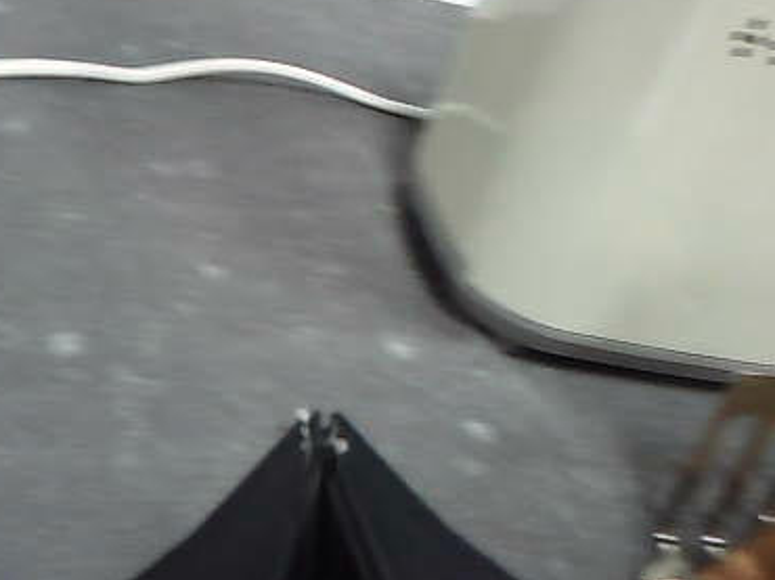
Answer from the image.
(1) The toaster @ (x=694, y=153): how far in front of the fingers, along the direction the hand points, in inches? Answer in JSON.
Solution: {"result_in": 7.8}
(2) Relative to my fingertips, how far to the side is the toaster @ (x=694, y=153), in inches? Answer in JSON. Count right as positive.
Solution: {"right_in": 4.9}
